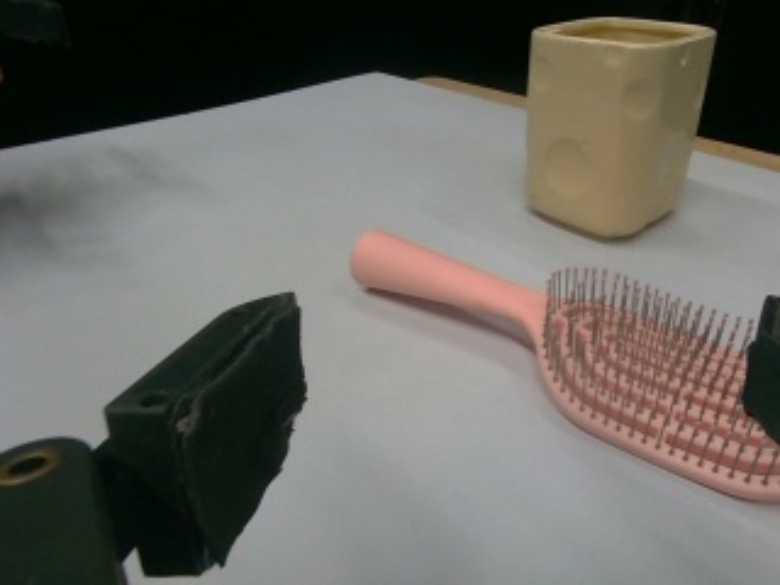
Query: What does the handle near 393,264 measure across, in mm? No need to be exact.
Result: 20 mm
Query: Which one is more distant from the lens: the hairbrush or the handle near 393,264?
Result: The handle
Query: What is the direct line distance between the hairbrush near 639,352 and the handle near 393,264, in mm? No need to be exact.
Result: 118 mm
